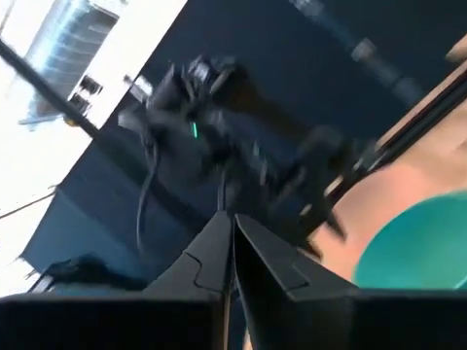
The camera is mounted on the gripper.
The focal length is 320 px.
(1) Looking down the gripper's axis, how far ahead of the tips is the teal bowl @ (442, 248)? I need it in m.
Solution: 0.189
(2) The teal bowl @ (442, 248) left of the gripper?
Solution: no
